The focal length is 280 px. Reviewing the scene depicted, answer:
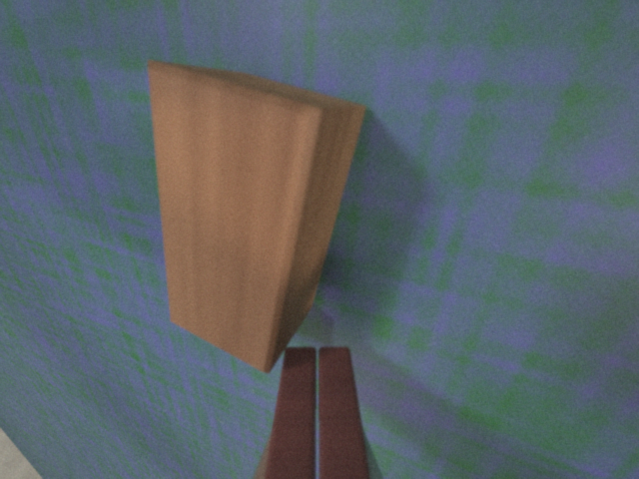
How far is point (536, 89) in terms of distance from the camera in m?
0.051

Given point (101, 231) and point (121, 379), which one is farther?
point (121, 379)

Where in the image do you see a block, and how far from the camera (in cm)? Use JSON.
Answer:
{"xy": [246, 201], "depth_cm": 5.0}

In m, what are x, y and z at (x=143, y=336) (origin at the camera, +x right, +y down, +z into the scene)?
(-0.095, 0.052, 0.152)

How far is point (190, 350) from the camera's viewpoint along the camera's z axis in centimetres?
13.9

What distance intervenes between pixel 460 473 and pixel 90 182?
179 mm

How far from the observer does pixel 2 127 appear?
0.120 metres

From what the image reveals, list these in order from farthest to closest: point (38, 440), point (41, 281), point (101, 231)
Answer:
point (38, 440), point (41, 281), point (101, 231)

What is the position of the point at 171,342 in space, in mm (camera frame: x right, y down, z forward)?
(-75, 52, 143)

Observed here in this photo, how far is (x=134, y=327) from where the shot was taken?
15.1 centimetres

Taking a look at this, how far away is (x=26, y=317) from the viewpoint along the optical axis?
0.212 meters

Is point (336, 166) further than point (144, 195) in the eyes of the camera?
No

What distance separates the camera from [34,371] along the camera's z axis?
10.58 inches

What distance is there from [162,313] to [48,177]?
3.03 inches

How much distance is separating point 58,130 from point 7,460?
84.4cm

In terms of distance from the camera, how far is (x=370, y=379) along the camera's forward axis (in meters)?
0.099

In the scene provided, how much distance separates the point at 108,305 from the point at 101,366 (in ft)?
0.252

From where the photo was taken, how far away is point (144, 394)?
0.611 ft
